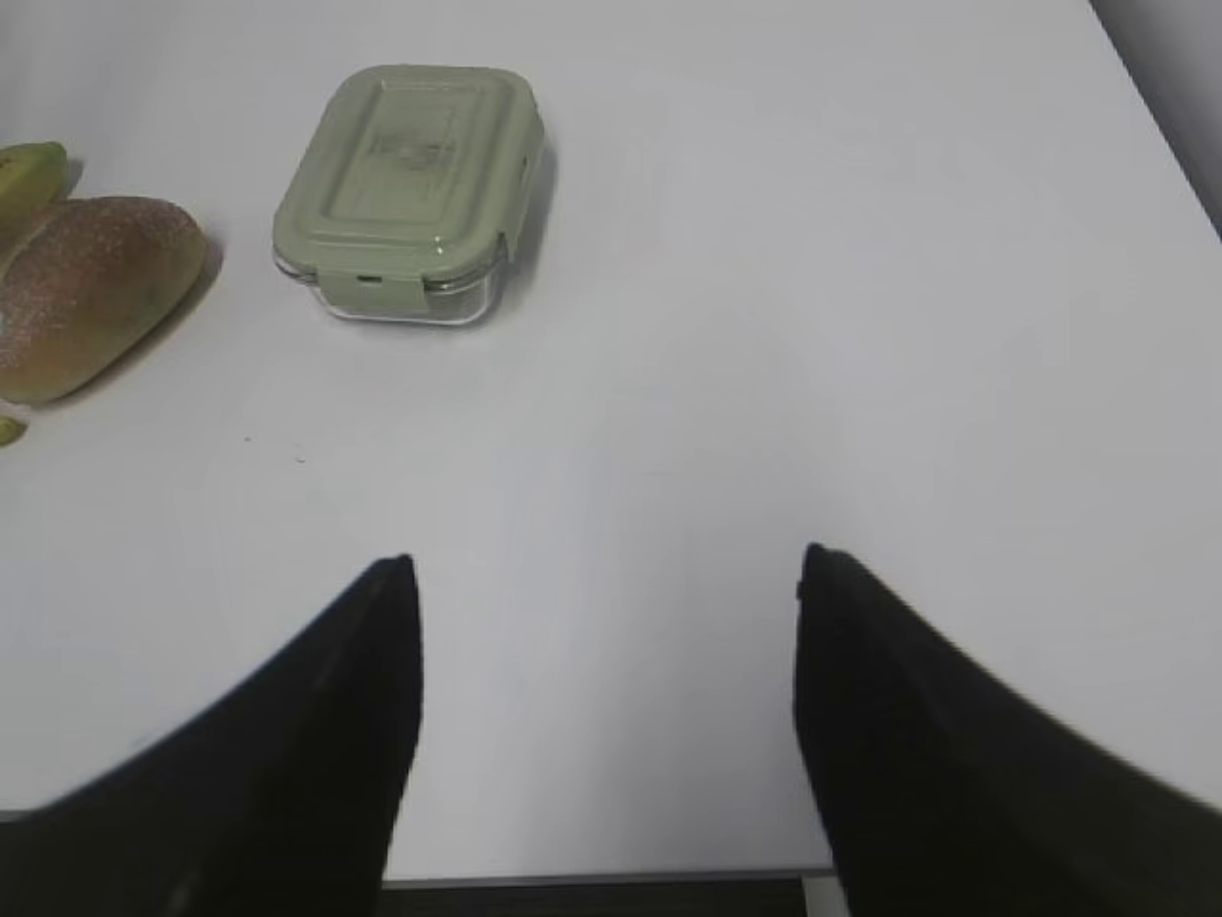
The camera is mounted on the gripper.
1. Give the depth of the lunch box @ (407, 193) relative to the camera. Give it in cm.
41.6
2. Give the depth of the bread @ (86, 285) relative to the camera. Give it in cm.
40.0
3. How much distance lies between the lunch box @ (407, 193) and the bread @ (86, 285), point to point in cm?
14.0
4. Judging by the image, how wide do you think the lunch box @ (407, 193) is in cm?
10.8
